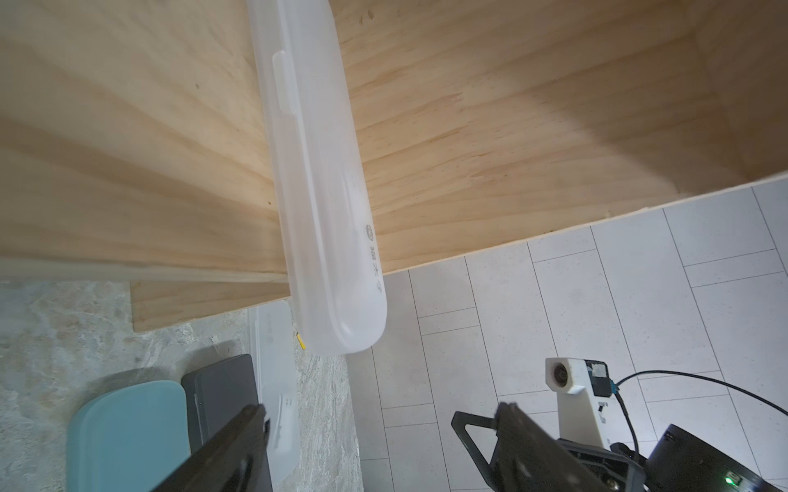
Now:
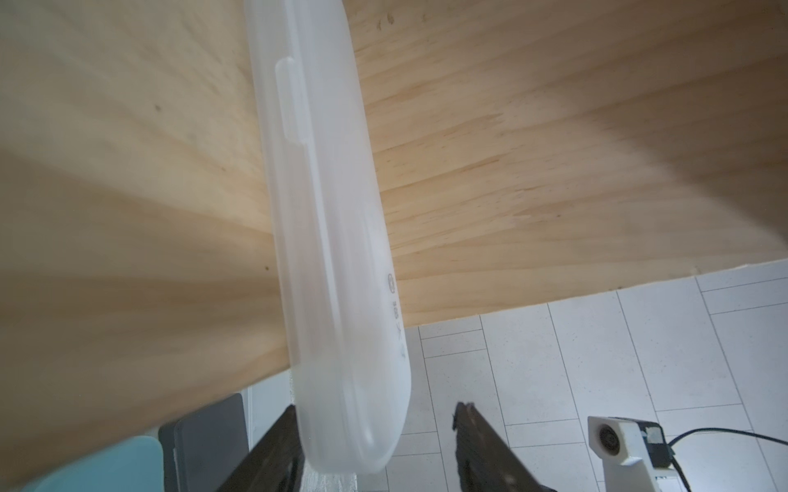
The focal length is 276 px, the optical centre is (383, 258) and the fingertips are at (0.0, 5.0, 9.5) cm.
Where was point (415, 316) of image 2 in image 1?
[392, 263]
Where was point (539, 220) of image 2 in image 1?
[490, 180]
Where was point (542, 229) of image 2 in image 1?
[492, 187]
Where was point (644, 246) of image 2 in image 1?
[567, 194]
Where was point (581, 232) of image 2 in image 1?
[521, 186]
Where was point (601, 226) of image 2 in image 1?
[536, 181]
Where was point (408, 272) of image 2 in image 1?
[386, 228]
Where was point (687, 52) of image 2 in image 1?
[601, 37]
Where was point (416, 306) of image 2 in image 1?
[393, 255]
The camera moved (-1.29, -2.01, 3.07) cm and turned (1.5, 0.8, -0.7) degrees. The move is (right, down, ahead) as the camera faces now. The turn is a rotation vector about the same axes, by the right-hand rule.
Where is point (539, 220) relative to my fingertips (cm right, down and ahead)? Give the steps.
Match in image 1: (490, 180)
Lens distortion: small
Without the rotation = (490, 180) rotated by (-1.5, -0.8, 0.7) degrees = (486, 189)
Disparity in x = 486 − 539 = -53 px
Pixels from centre = 486 − 383 = 103 px
Depth = (focal length × move right − pixels from centre × move ahead) ÷ disparity = (276 × (-1.29) − 103 × 3.07) ÷ (-53) = (-356.04 − 316.21) ÷ (-53) = -672.25 ÷ (-53) = 12.7 cm
Right of the camera ≈ 7.2 cm
Down from the camera ≈ -1.6 cm
From the fingertips = (right, down, depth) − fingertips = (7.2, -1.6, 12.7) − (0.0, 5.0, 9.5) = (7.2, -6.6, 3.2) cm
If I closed now, would that point be between the fingertips? no
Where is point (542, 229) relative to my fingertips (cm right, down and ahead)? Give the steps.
Match in image 1: (492, 187)
Lens distortion: small
Without the rotation = (492, 187) rotated by (-1.5, -0.8, 0.7) degrees = (488, 196)
Disparity in x = 488 − 542 = -54 px
Pixels from centre = 488 − 383 = 105 px
Depth = (focal length × move right − pixels from centre × move ahead) ÷ disparity = (276 × (-1.29) − 105 × 3.07) ÷ (-54) = (-356.04 − 322.35) ÷ (-54) = -678.39 ÷ (-54) = 12.6 cm
Right of the camera = (x − centre x) × depth ÷ focal length = (542 − 383) × 12.6 ÷ 276 = 7.3 cm
Down from the camera = (y − centre y) × depth ÷ focal length = (229 − 258) × 12.6 ÷ 276 = -1.3 cm
From the fingertips = (right, down, depth) − fingertips = (7.3, -1.3, 12.6) − (0.0, 5.0, 9.5) = (7.3, -6.3, 3.1) cm
If I closed now, would that point be between the fingertips? no
